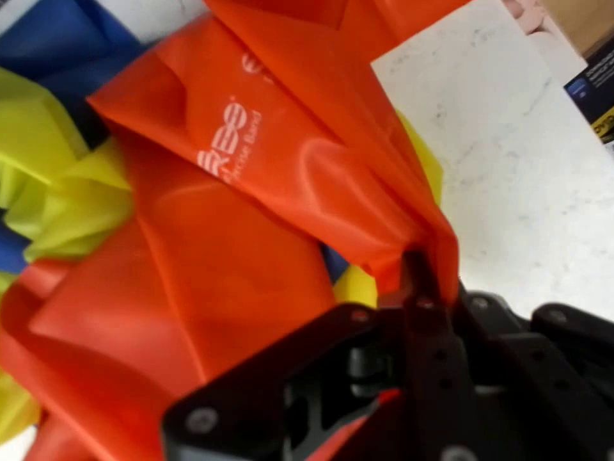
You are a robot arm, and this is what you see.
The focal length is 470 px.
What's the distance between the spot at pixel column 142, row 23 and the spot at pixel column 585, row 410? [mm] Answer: approx. 203 mm
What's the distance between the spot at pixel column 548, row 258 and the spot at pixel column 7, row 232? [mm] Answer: approx. 219 mm
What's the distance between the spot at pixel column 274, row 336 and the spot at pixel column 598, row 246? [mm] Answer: approx. 143 mm
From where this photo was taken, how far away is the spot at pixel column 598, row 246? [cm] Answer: approx. 19.5 cm
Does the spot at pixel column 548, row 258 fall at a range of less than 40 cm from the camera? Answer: yes
